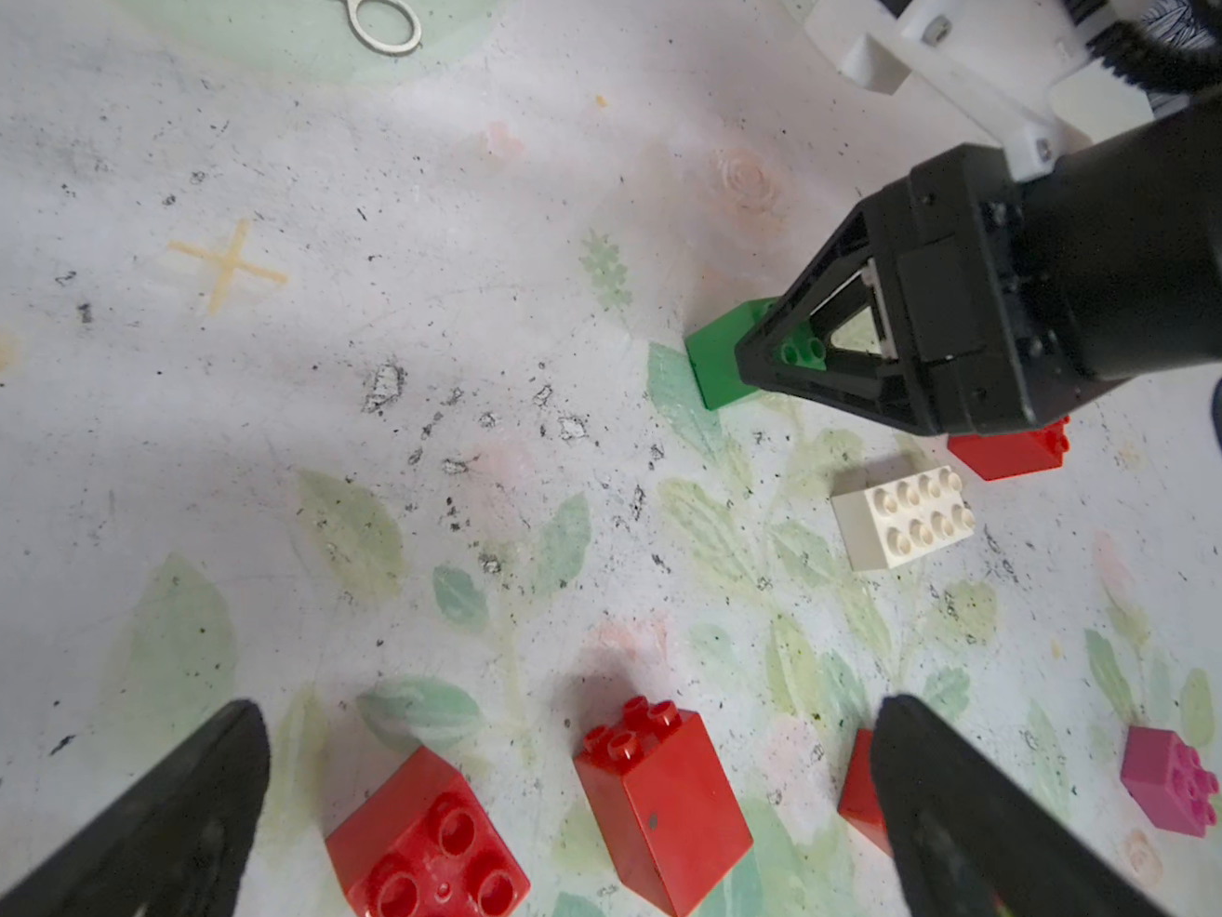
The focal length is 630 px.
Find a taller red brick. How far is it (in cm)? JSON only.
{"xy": [662, 809], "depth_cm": 17.8}
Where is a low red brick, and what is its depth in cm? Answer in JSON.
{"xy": [424, 857], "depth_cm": 14.4}
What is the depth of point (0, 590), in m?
0.152
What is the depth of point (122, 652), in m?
0.159
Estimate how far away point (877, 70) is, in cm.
19.7
